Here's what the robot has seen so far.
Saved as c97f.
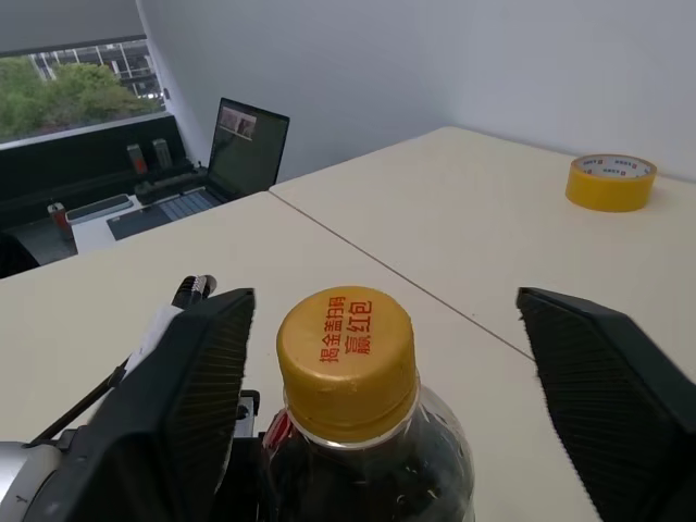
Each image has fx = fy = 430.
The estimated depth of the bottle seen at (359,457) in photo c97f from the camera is nine centimetres.
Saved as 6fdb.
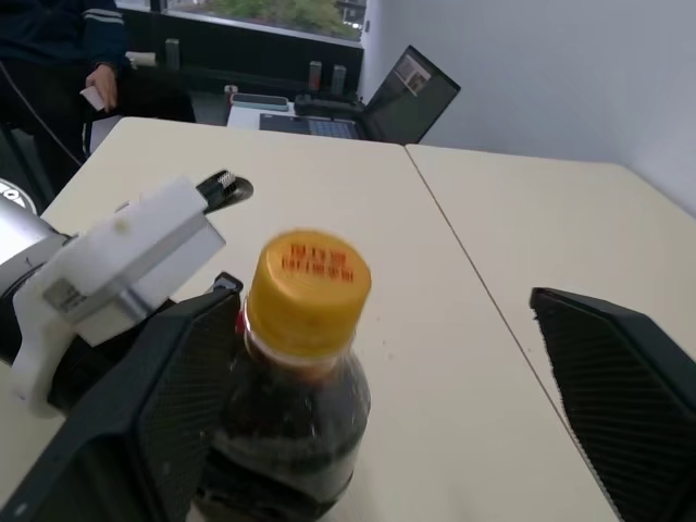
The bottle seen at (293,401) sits twelve centimetres from the camera.
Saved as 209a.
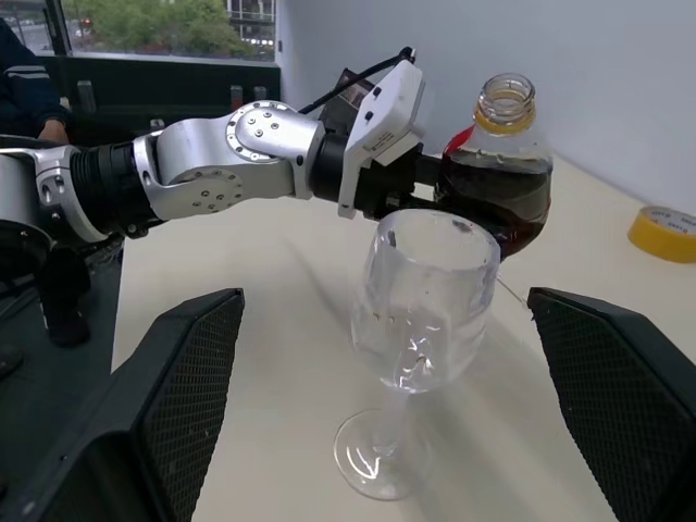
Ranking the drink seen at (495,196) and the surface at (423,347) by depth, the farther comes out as the drink seen at (495,196).
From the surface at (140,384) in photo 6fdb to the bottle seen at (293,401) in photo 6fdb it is six centimetres.
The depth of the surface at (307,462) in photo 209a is twenty-nine centimetres.
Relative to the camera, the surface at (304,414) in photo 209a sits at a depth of thirty-two centimetres.
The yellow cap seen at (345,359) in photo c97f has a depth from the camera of eight centimetres.
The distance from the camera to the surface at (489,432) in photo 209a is thirty-two centimetres.
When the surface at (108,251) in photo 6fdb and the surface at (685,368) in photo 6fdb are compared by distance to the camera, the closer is the surface at (685,368) in photo 6fdb.
